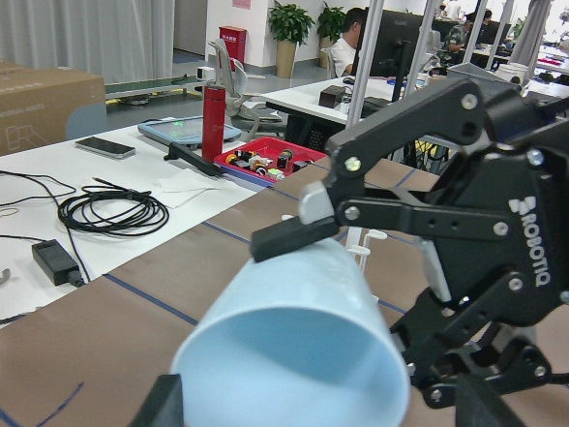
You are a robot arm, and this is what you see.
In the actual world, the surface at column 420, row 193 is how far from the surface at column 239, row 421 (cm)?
The Euclidean distance from the surface at column 420, row 193 to the surface at column 239, row 421 measures 12.1 cm.
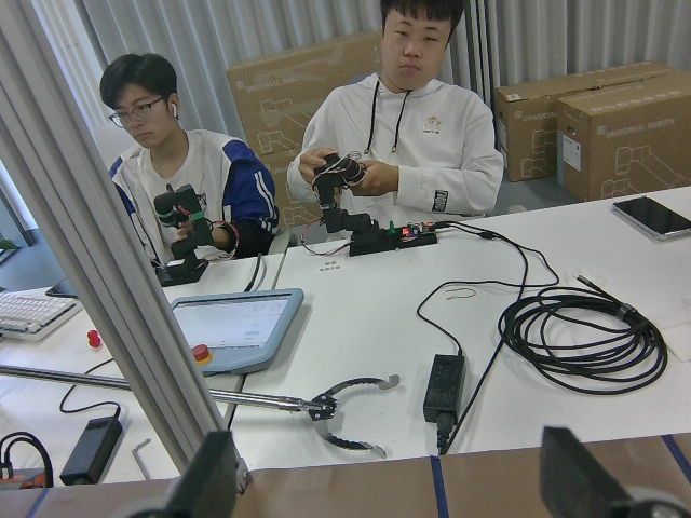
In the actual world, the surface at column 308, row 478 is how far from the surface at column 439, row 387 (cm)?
The Euclidean distance from the surface at column 308, row 478 to the surface at column 439, row 387 measures 22.8 cm.
